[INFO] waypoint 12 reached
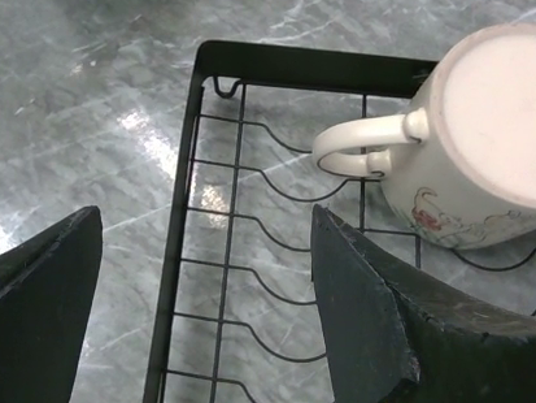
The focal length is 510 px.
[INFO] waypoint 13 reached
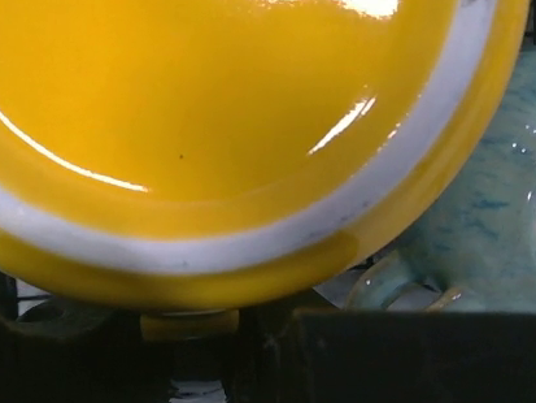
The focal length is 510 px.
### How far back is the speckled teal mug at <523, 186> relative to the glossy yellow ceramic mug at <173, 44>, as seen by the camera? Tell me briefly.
Just about 7.7 centimetres.

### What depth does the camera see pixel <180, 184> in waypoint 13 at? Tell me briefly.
Somewhere near 8.5 centimetres.

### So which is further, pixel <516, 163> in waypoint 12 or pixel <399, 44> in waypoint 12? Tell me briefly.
Pixel <399, 44> in waypoint 12 sits farther back.

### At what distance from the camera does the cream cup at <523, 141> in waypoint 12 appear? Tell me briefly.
Estimated at 25.3 centimetres.

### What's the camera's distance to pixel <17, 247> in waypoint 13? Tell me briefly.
Looks like 7.6 centimetres.

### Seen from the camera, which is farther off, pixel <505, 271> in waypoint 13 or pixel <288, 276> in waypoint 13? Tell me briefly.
Pixel <505, 271> in waypoint 13 is more distant.

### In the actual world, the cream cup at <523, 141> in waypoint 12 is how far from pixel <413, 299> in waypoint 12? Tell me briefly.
It's about 19.8 centimetres.

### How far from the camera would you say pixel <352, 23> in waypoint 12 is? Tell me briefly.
Looks like 42.4 centimetres.

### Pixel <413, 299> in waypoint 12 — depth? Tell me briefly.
Its depth is about 8.7 centimetres.

